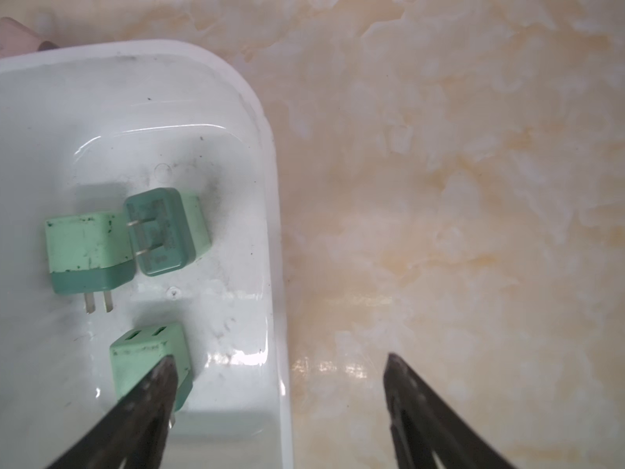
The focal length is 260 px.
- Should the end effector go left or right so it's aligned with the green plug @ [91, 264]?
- Left
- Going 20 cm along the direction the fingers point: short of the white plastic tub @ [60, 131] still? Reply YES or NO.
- NO
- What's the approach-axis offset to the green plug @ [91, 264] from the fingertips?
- 7.0 cm
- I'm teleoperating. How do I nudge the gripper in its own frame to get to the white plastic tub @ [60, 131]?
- 14.6 cm to the left; 6.5 cm up; 11.5 cm forward
